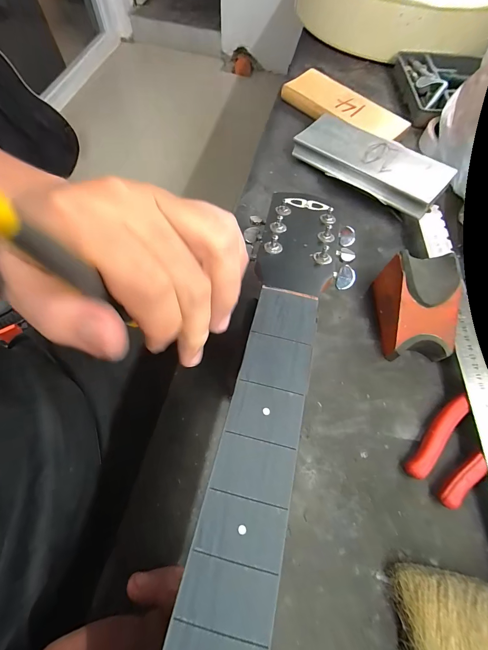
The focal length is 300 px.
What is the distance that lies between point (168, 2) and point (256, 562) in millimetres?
2742

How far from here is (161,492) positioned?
0.26 metres

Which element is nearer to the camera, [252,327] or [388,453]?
[252,327]

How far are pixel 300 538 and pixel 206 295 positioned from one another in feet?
0.77

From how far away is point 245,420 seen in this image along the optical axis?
17.9cm

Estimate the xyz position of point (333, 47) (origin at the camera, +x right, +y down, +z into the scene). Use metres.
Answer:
(0.170, -0.526, 0.561)

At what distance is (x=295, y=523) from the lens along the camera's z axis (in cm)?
25.8

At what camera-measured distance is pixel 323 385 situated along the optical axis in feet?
1.00

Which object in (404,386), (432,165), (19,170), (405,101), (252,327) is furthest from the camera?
(405,101)

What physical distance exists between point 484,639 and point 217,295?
302mm

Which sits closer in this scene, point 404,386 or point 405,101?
point 404,386

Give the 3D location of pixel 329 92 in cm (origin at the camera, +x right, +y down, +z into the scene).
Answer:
(13.7, -37.1, 47.3)

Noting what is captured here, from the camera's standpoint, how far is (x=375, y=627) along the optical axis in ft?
0.76

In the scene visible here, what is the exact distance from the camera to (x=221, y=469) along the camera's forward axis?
16.7 cm

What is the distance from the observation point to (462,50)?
0.52 m

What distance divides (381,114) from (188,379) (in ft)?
1.62

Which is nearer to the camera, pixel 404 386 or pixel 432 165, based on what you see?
pixel 404 386

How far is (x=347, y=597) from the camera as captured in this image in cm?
23.7

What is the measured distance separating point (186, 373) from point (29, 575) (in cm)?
18.7

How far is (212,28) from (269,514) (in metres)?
2.53

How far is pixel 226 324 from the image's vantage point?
0.573 feet

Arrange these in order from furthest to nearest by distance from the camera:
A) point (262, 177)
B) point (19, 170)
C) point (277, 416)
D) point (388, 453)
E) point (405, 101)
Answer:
point (405, 101)
point (262, 177)
point (388, 453)
point (19, 170)
point (277, 416)

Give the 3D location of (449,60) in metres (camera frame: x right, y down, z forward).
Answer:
(0.364, -0.468, 0.523)
